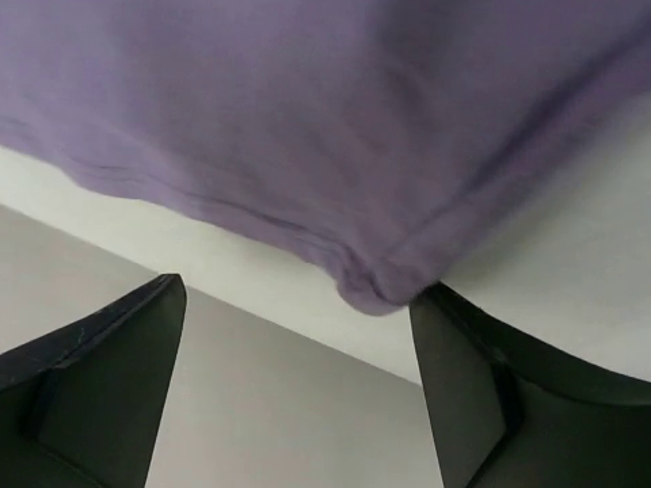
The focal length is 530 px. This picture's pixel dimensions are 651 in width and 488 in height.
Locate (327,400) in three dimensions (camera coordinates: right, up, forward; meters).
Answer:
(0.001, -0.105, 0.360)

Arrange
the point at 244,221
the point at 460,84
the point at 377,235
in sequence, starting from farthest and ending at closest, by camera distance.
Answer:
the point at 244,221 > the point at 377,235 > the point at 460,84

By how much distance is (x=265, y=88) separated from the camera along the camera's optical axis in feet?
0.314

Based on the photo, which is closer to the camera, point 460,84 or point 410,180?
point 460,84

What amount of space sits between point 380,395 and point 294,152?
11.39 inches

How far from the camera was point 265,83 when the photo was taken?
94 millimetres

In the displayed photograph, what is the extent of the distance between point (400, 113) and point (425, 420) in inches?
12.89

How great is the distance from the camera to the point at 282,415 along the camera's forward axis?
13.83 inches

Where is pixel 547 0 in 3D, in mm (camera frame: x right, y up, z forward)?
(27, 29, 63)

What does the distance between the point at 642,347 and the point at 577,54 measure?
104 mm

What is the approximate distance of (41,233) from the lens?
33.1 cm

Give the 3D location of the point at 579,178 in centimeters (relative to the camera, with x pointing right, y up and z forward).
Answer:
(4.2, 1.1, 8.8)

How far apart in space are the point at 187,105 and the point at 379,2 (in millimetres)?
54

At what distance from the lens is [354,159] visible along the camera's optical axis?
0.107 m

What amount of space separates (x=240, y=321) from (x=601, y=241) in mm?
277

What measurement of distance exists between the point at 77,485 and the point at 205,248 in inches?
5.20

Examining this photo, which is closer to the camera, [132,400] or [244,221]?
[132,400]

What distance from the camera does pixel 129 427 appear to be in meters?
0.106

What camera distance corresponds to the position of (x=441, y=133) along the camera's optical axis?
9.1 cm

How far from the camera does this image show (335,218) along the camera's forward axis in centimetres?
13.1

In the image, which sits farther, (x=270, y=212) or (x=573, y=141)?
(x=270, y=212)

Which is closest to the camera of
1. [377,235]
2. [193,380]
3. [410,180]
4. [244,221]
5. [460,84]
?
[460,84]

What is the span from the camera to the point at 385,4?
2.77 inches
